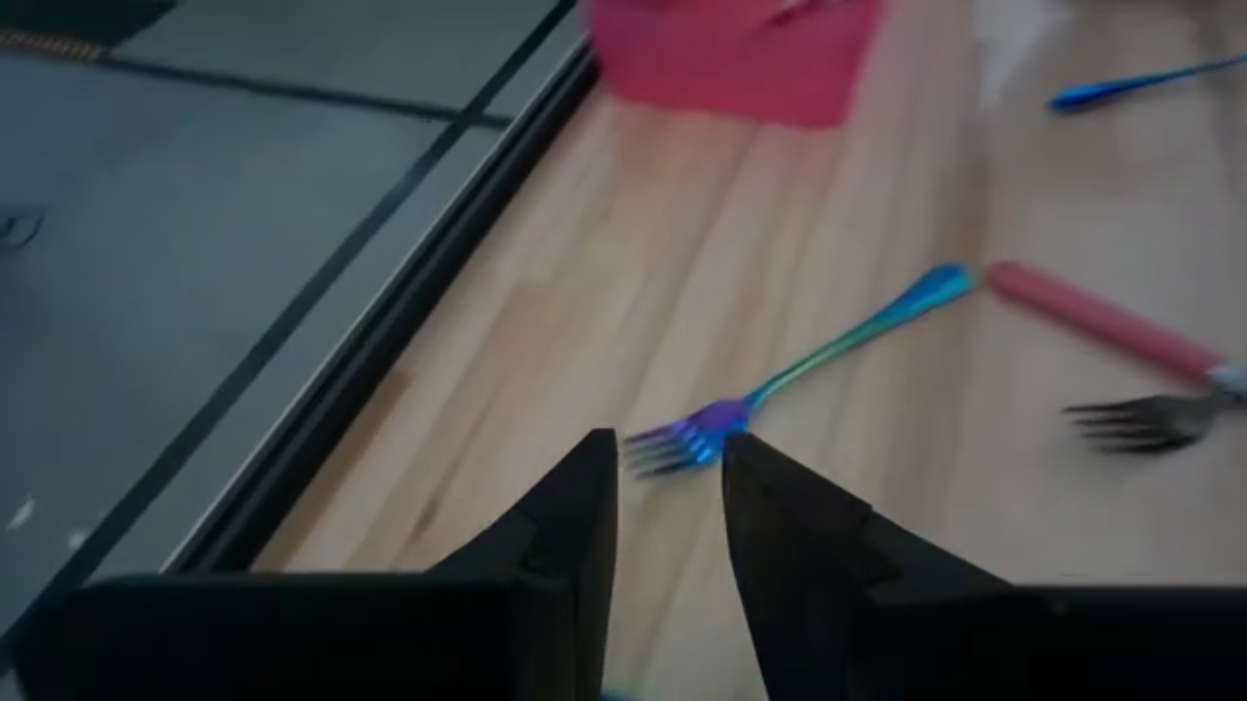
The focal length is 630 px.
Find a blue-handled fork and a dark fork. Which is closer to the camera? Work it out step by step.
Blue-handled fork: at (1076, 98), depth ≈ 38.4 cm
Dark fork: at (1158, 425), depth ≈ 26.1 cm
Compare the depths: 26.1 < 38.4
Closer: dark fork
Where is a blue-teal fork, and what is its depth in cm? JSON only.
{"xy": [677, 446], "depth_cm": 28.3}
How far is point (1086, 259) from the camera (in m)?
0.320
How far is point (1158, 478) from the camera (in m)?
0.252
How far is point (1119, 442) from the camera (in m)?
0.263
